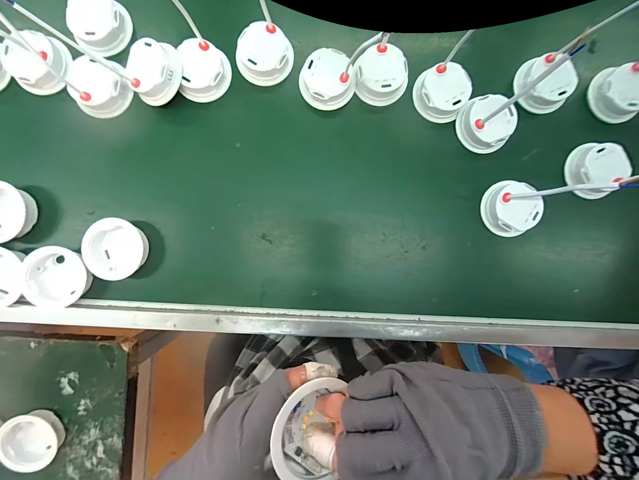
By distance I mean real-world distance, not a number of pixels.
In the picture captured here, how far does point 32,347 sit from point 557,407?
0.58m

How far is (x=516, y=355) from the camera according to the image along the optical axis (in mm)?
769

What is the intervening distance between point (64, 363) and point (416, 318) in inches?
18.94

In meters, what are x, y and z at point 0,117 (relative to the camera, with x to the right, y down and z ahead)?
(-0.429, -0.164, 0.363)

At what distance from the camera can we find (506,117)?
0.34m

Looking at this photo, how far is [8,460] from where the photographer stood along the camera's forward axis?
340 mm

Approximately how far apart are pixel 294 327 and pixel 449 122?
336 millimetres

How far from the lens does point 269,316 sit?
0.35 meters

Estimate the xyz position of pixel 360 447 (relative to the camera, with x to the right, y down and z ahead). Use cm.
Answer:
(2.4, 11.9, 15.4)

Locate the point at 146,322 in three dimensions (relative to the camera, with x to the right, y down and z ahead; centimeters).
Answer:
(-21.7, 10.3, 33.8)

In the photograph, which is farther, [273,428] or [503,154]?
[503,154]

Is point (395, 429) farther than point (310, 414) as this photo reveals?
No

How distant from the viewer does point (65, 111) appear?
1.174 feet

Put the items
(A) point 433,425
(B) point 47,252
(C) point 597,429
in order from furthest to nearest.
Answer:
(B) point 47,252 > (C) point 597,429 > (A) point 433,425

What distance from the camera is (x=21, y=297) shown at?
324 millimetres

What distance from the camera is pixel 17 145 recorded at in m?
0.38

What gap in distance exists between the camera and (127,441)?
14.93 inches

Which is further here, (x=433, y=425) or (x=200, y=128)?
(x=200, y=128)

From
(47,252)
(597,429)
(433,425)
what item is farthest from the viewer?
(47,252)

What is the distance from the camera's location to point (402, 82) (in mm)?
340

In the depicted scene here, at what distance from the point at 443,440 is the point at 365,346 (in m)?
0.24

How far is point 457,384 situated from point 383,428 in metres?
0.06

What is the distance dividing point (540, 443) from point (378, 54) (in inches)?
15.60
